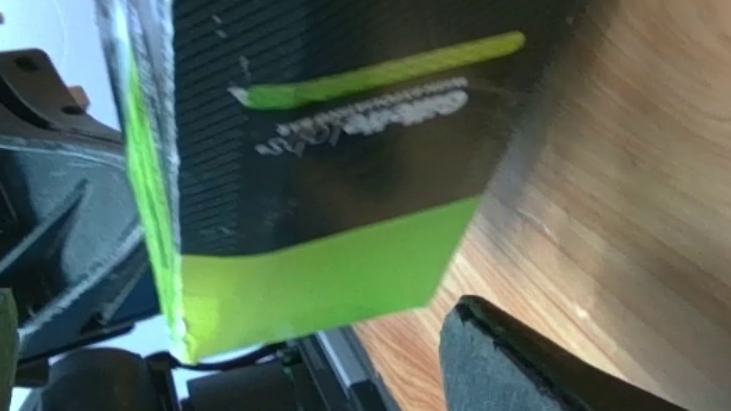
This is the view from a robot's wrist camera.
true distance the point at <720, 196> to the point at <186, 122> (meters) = 0.066
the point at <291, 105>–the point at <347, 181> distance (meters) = 0.022
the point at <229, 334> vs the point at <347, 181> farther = point at <229, 334>
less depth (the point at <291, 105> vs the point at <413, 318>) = point at <291, 105>
